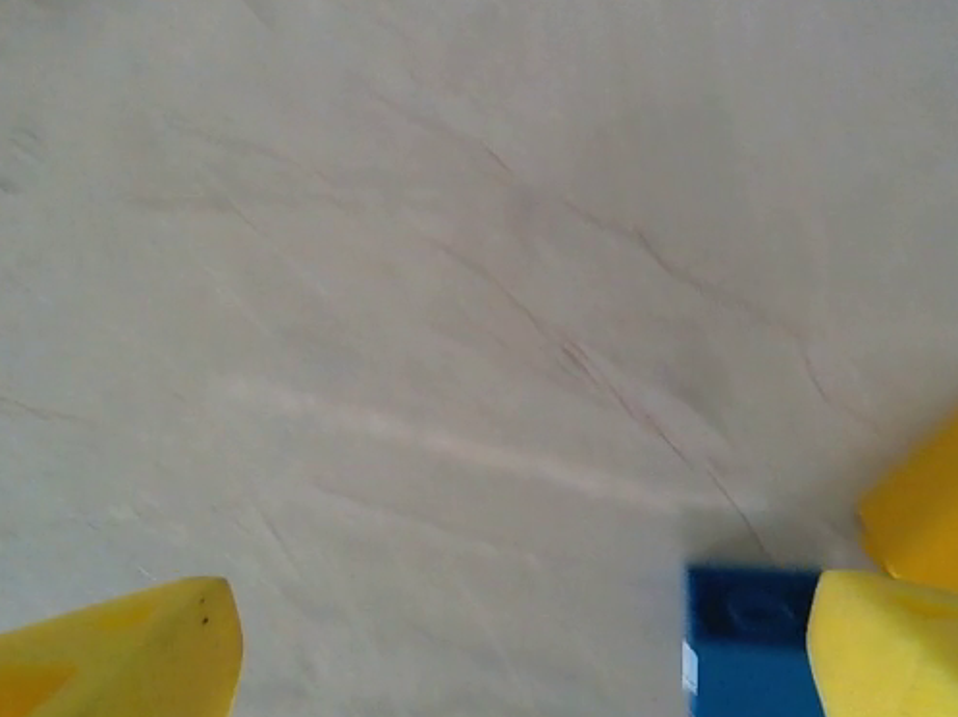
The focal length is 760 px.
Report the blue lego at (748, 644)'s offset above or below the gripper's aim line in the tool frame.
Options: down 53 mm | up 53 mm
down 53 mm
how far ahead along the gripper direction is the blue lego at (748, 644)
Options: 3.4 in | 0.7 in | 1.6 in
1.6 in
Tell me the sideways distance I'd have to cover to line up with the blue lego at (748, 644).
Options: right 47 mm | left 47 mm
right 47 mm
